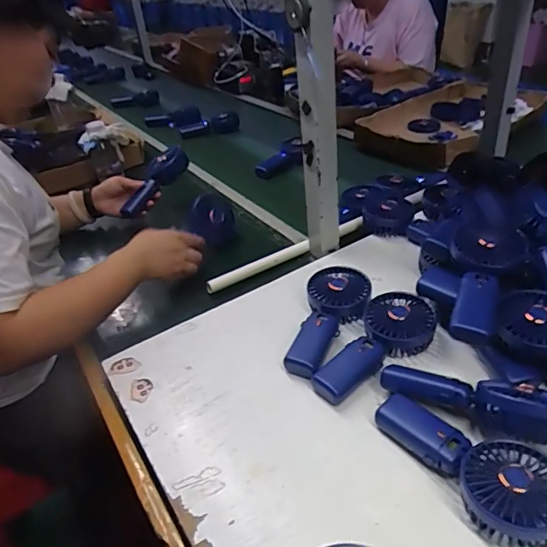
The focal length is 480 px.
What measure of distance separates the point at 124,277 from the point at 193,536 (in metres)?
0.41

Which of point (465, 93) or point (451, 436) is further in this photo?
point (465, 93)

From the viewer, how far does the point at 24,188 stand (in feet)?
2.14

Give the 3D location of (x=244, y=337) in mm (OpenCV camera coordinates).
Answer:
(-40, 87, 643)

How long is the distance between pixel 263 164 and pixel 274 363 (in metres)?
0.76

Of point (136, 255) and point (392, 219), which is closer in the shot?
point (136, 255)

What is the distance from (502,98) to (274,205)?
55.0 centimetres

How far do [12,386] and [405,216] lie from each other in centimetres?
70.2

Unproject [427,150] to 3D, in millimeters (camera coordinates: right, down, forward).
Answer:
(384, -306, 1186)

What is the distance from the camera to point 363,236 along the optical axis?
868mm

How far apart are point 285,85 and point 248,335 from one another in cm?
161.9

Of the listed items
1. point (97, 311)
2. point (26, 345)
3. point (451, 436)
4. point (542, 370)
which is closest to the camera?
point (451, 436)

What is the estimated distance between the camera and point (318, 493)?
1.494 feet

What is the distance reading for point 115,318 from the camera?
75.8cm

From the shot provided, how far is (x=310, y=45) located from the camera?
62.6 cm

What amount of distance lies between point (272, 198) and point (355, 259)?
47.5cm

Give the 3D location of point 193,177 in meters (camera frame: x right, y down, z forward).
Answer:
(-0.196, -0.236, 1.162)

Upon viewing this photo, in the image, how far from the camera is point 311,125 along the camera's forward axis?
694mm

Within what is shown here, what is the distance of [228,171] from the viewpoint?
133.7 centimetres

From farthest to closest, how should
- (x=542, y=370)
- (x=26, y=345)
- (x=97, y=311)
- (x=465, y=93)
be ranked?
1. (x=465, y=93)
2. (x=97, y=311)
3. (x=26, y=345)
4. (x=542, y=370)

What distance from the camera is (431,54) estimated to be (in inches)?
82.18

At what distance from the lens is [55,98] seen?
156.4 centimetres

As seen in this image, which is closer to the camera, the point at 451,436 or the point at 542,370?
the point at 451,436
